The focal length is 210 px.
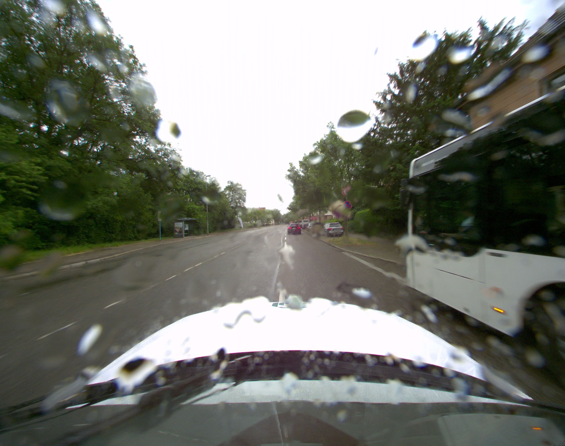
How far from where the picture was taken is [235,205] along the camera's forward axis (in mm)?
55097

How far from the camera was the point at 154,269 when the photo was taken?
301 inches

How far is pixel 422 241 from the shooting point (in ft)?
11.7

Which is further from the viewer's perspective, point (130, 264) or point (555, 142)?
point (130, 264)

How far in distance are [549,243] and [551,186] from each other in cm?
100

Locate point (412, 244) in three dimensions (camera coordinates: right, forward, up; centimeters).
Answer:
(241, 404, -44)

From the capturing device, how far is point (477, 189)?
8.84 ft

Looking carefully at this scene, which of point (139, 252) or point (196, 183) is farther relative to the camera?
point (196, 183)

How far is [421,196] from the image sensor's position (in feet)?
13.1

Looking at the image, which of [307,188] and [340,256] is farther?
[307,188]

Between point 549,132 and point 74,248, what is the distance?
21.9 metres

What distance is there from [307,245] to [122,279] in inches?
400

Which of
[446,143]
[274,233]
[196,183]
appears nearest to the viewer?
[446,143]

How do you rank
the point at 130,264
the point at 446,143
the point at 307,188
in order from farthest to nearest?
the point at 307,188 → the point at 130,264 → the point at 446,143

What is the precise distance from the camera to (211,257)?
383 inches

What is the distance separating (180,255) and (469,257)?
11963 millimetres

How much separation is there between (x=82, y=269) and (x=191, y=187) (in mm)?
31882

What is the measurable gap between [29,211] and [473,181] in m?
19.5

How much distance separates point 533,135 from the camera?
2.43 metres

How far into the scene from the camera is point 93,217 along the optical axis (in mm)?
17790

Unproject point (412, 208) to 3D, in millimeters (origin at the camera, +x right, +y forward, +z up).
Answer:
(2451, 4109, 248)

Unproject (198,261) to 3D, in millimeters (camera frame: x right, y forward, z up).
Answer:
(-3754, 8966, -1649)

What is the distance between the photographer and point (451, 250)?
297cm
